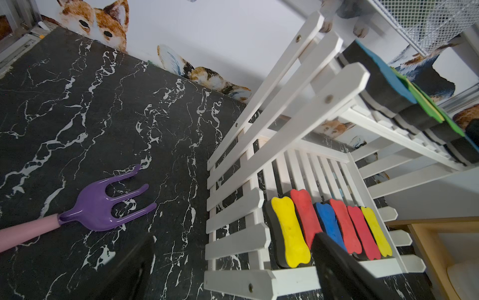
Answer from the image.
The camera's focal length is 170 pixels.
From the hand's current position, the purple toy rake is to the left.
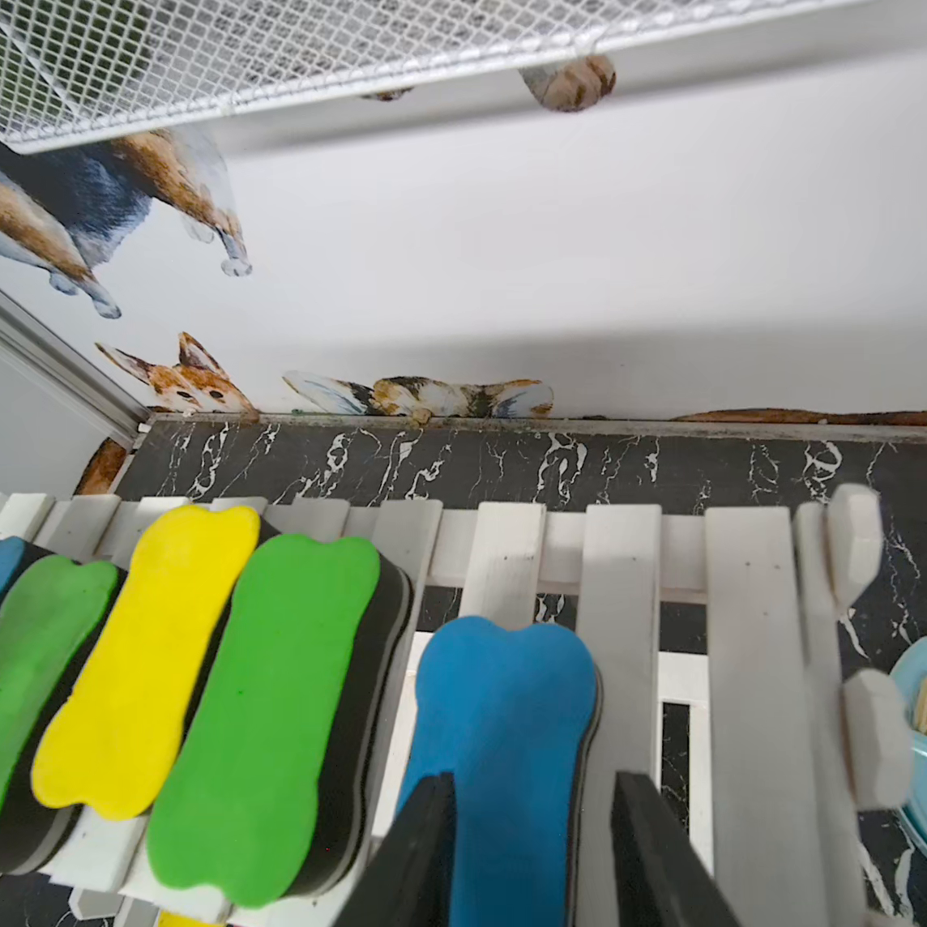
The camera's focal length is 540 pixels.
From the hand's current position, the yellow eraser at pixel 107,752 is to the left.
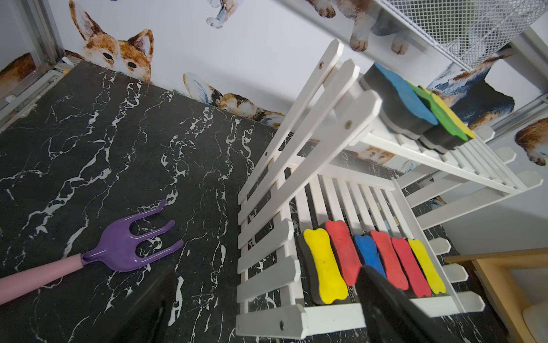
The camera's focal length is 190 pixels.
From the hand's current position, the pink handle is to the left.
